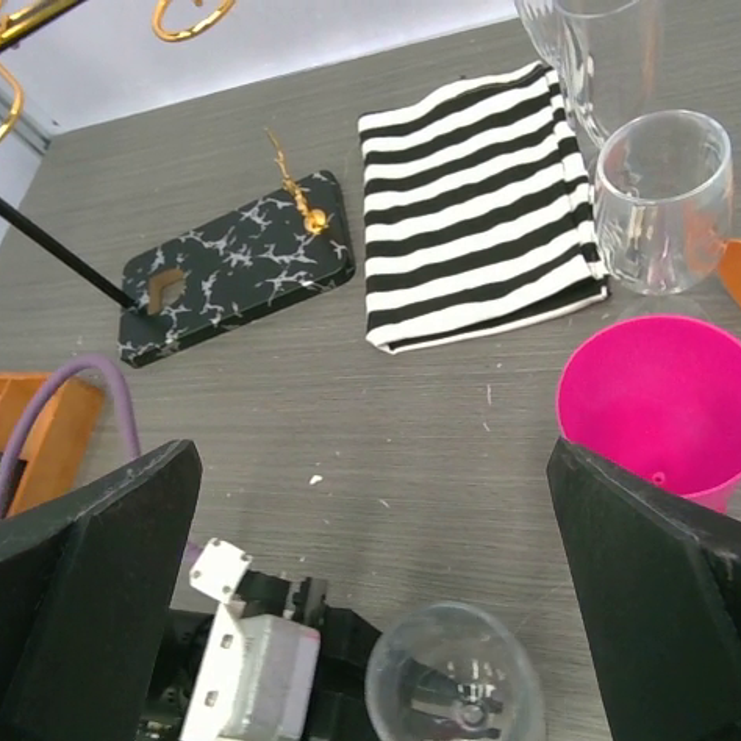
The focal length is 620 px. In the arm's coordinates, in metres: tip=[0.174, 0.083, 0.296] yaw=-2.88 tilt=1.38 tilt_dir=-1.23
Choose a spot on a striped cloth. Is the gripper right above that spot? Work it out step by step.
Striped cloth: pixel (480, 249)
Where the gripper would land: (553, 611)
Error right in the picture ≈ -0.021 m
Error up in the picture ≈ 0.289 m
Picture right, in the arm's axes = (cos(yaw), sin(yaw)) = (cos(-2.88), sin(-2.88)) = (-0.966, -0.259)
Picture up, in the arm's axes = (-sin(yaw), cos(yaw)) = (0.259, -0.966)
Move = error right × picture right + error up × picture up = -0.021 × (-0.966, -0.259) + 0.289 × (0.259, -0.966) = (0.095, -0.274) m
Goal = tip + move = (0.174, 0.083) + (0.095, -0.274) = (0.269, -0.191) m
Distance to move = √(0.095² + (-0.274)²) = 0.290 m
Lined up (within 0.02 m)? 0.290 ≥ 0.02, so no
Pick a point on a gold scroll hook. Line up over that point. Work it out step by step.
Gold scroll hook: pixel (182, 35)
Where the gripper would land: (553, 611)
Error right in the picture ≈ -0.119 m
Error up in the picture ≈ 0.264 m
Picture right, in the arm's axes = (cos(yaw), sin(yaw)) = (cos(-2.88), sin(-2.88)) = (-0.966, -0.259)
Picture up, in the arm's axes = (-sin(yaw), cos(yaw)) = (0.259, -0.966)
Move = error right × picture right + error up × picture up = -0.119 × (-0.966, -0.259) + 0.264 × (0.259, -0.966) = (0.183, -0.224) m
Goal = tip + move = (0.174, 0.083) + (0.183, -0.224) = (0.357, -0.141) m
Distance to move = √(0.183² + (-0.224)²) = 0.289 m
Lined up already (within 0.02 m)? 0.289 ≥ 0.02, so no
